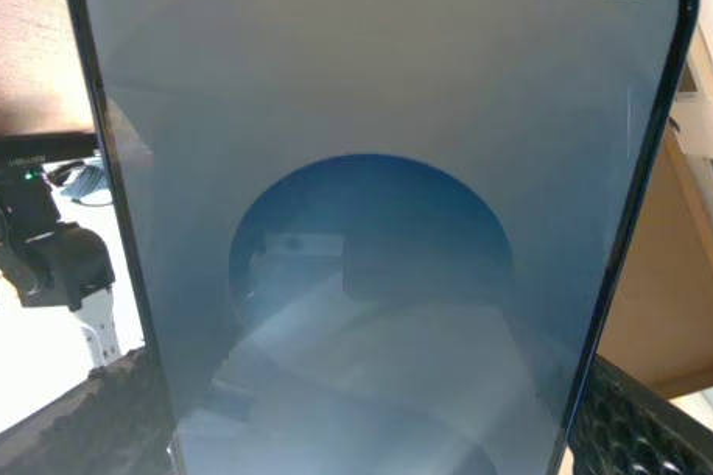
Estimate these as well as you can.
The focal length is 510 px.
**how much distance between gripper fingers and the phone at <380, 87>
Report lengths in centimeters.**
roughly 5.6 centimeters

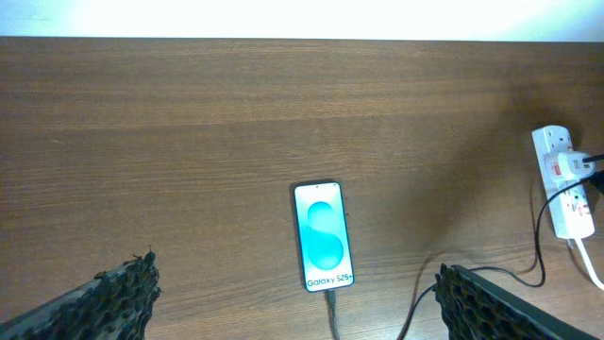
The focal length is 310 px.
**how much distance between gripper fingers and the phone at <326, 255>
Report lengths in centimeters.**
roughly 37.9 centimeters

